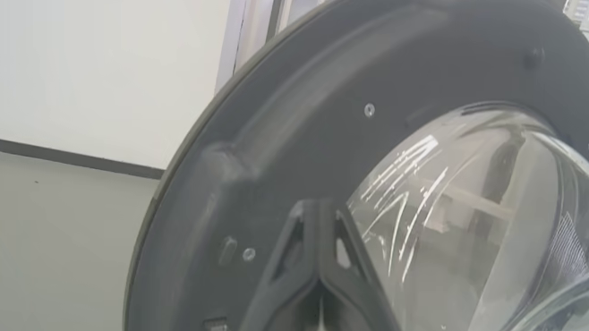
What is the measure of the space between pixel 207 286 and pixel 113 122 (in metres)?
1.628

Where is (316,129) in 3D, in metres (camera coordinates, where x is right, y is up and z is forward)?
(0.013, 0.019, 0.231)

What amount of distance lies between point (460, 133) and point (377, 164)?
5.7 cm

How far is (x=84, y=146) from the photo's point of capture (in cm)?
171.1

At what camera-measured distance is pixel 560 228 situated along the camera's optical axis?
27.0 cm

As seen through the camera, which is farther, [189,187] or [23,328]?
[23,328]

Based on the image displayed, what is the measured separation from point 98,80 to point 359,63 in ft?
5.377

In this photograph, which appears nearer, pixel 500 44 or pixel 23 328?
pixel 500 44

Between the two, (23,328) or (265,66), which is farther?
(23,328)

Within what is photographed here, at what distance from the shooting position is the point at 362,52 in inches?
9.32

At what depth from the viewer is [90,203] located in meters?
1.429

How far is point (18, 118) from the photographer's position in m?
1.644

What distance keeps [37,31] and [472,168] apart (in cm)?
174.7

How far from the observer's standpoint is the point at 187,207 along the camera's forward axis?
225 mm

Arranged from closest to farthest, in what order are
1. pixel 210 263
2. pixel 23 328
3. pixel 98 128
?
pixel 210 263
pixel 23 328
pixel 98 128

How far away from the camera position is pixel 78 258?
1.118 meters

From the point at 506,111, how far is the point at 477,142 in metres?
0.057

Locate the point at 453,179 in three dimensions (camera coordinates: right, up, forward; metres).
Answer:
(0.095, -0.009, 0.250)

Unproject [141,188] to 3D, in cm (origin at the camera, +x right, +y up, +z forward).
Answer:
(-54.4, -8.5, 164.2)

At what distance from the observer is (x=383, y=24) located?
24.5 centimetres

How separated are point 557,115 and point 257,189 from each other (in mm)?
264

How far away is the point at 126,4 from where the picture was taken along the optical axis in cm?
159.5

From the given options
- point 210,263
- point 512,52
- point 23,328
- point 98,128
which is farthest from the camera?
point 98,128
